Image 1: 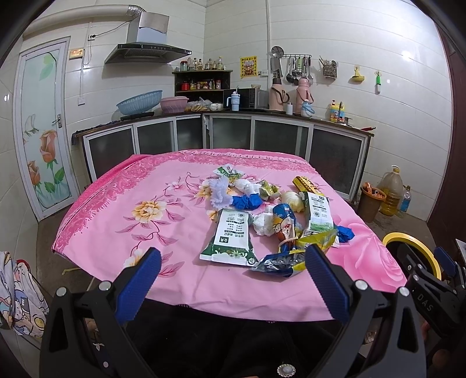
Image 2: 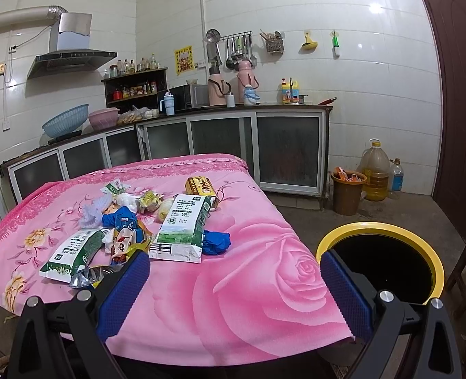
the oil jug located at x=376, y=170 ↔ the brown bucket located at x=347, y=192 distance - 45.5 centimetres
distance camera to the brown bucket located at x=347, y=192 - 129.3 centimetres
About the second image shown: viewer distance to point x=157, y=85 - 229.6 centimetres
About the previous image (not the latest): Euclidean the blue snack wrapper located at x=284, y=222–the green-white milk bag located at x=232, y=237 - 10.1 centimetres
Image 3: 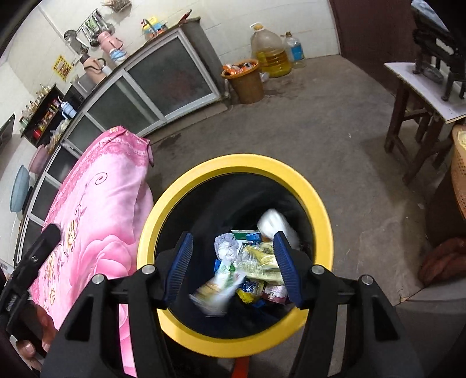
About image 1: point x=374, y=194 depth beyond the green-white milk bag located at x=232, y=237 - 87.4 centimetres
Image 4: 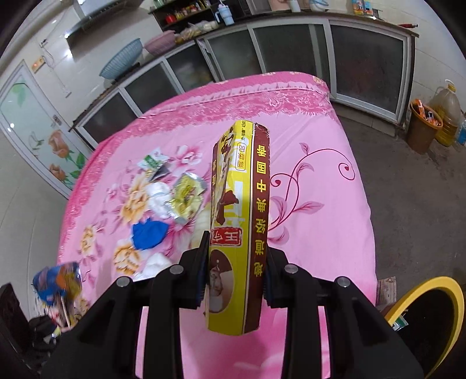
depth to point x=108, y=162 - 52.3 centimetres
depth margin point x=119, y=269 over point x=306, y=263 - 7.3 centimetres
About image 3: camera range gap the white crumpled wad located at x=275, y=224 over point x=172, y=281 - 21.4 centimetres
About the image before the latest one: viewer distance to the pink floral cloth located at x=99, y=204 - 30.8 centimetres
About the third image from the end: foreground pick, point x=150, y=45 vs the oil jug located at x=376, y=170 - the oil jug located at x=376, y=170
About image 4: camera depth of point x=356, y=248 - 17.9 centimetres
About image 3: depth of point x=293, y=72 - 120.9 centimetres
